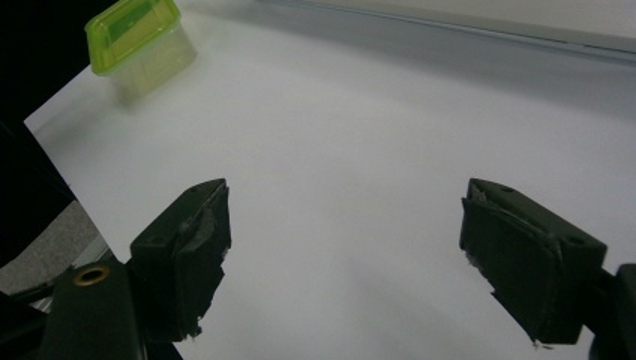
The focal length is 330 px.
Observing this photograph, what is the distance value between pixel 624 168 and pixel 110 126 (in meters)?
0.436

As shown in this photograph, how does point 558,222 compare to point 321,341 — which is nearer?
point 558,222

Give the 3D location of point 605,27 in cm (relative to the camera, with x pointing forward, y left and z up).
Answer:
(19.8, -17.5, 9.3)

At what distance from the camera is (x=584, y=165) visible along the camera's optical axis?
17.9 cm

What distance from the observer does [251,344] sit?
192 millimetres

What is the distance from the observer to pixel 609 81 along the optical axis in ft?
0.644

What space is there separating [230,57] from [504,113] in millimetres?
270

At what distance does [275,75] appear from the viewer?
0.308 metres

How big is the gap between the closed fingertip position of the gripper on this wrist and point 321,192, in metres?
0.116

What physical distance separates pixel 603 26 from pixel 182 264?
0.267 meters

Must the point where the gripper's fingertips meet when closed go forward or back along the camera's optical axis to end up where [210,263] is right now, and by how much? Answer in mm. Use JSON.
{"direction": "back", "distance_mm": 32}

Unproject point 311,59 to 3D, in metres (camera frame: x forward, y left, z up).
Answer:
(0.302, 0.006, 0.112)

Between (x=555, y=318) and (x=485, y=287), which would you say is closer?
(x=555, y=318)

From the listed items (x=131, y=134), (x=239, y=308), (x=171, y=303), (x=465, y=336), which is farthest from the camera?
(x=131, y=134)

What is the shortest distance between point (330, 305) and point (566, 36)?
0.743 feet

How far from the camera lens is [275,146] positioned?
10.40 inches

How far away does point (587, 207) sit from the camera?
0.168 metres

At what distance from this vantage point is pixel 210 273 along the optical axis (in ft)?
0.263

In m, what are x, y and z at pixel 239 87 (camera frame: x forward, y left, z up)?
(0.318, 0.076, 0.090)

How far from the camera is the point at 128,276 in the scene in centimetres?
6.5

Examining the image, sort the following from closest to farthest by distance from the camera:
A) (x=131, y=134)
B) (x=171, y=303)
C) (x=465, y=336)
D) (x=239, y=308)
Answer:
(x=171, y=303), (x=465, y=336), (x=239, y=308), (x=131, y=134)

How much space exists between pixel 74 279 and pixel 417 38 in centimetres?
28.0

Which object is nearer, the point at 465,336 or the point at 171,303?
the point at 171,303

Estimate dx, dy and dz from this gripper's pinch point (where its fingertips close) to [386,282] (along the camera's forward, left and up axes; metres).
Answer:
(0.072, -0.030, -0.052)

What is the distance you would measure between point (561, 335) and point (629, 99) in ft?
0.631

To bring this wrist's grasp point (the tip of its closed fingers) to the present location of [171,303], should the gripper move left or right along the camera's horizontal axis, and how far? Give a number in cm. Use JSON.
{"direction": "left", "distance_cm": 3.9}

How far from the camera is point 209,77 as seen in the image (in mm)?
343
